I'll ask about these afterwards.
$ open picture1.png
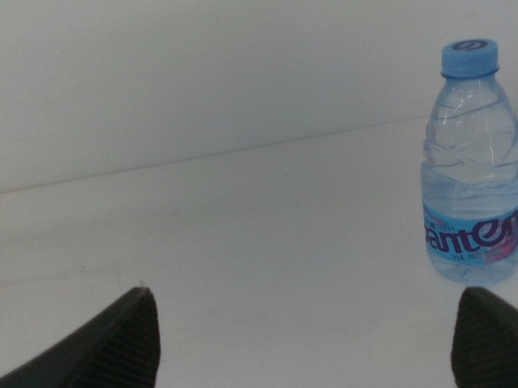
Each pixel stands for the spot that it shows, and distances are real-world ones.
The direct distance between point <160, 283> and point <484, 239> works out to 263 mm.
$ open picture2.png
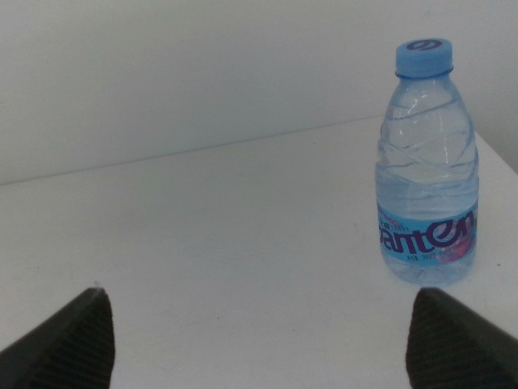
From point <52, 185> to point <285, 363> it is 432 mm.
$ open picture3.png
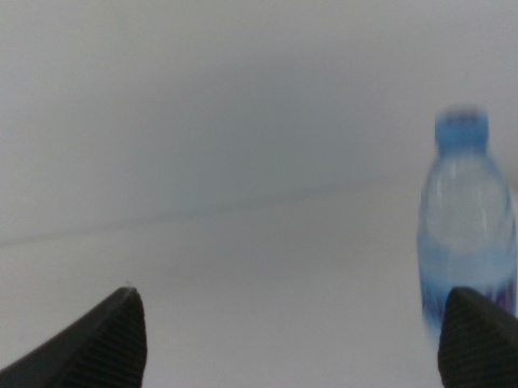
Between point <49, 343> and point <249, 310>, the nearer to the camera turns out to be point <49, 343>.
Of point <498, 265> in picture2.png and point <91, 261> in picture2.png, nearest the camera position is point <498, 265> in picture2.png.
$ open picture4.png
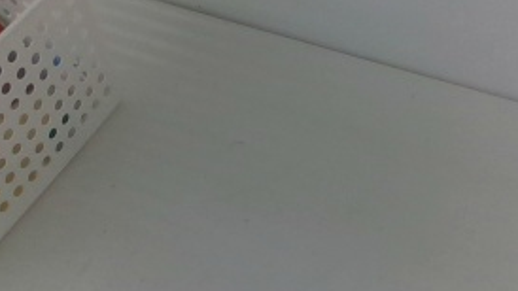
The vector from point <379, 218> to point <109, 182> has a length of 205 mm.
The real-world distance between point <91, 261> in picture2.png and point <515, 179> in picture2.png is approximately 395 mm.
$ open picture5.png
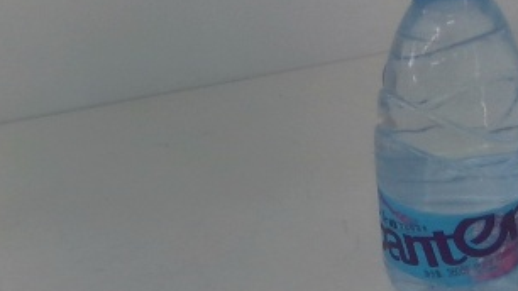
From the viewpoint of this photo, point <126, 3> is 589 mm away.
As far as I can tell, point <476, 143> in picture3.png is 286 mm from the camera.
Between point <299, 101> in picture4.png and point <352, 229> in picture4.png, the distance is 130 mm.
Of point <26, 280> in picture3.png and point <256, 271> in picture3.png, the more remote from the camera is point <26, 280> in picture3.png.
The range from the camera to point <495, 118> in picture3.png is 586 mm.
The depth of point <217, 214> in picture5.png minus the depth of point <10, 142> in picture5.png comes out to -124 mm.
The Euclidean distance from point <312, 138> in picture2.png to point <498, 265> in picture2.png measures 290 mm.
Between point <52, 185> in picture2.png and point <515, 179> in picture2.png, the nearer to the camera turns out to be point <515, 179> in picture2.png.
